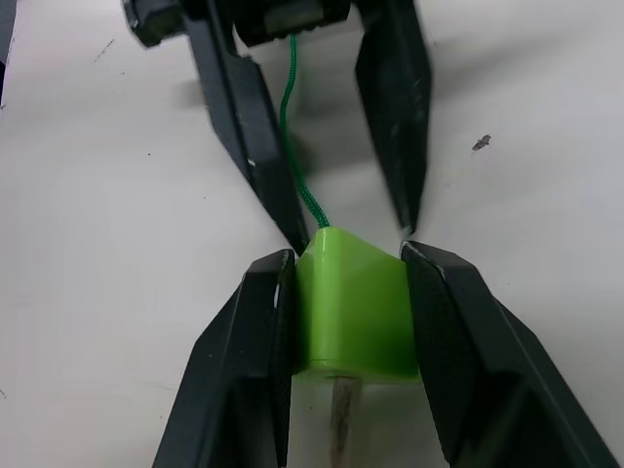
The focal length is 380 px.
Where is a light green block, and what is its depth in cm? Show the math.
Pixel: (351, 307)
Edge pixels: (356, 237), (358, 377)
Size in pixels = sqrt((358 - 356)^2 + (377 - 237)^2) = 140 px
Actual size: about 3.0 cm
Depth = focal length * actual size / size in pixels = 380 * 3.0 / 140 = 8.1 cm
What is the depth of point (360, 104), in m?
0.12
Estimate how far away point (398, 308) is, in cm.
8.5
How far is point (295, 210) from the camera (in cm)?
9.7
